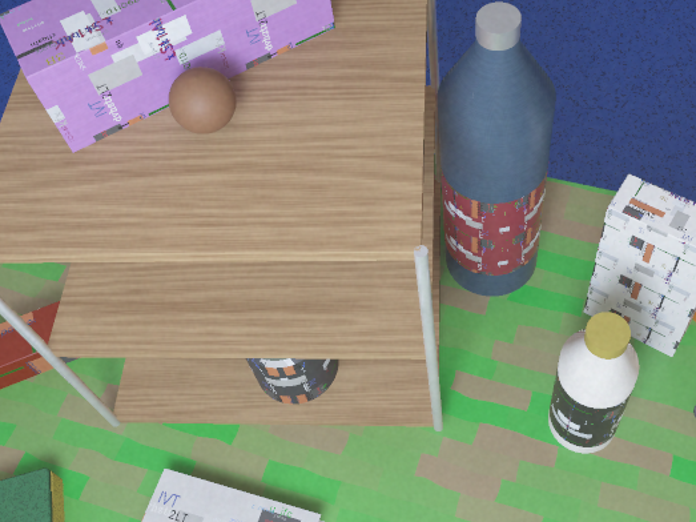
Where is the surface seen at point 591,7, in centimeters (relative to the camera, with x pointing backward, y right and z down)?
(-179.9, 52.6, -54.7)

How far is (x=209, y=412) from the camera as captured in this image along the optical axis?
2.523 feet

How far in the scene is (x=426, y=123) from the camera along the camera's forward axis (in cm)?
72.5

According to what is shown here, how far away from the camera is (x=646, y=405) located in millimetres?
732

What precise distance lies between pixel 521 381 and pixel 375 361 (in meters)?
0.130

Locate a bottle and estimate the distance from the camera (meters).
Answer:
[494, 156], 0.619 meters

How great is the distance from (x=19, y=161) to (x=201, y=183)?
0.128 m

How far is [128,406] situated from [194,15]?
392 mm

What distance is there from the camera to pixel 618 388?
2.004ft

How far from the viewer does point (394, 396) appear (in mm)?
755

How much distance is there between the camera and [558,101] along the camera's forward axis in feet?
5.505

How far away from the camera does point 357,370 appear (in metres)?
0.771

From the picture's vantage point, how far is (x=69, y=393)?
0.808m

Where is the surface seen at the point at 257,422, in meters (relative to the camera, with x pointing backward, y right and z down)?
(-0.765, -0.079, 0.142)

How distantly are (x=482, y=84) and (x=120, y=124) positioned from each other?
0.810 ft
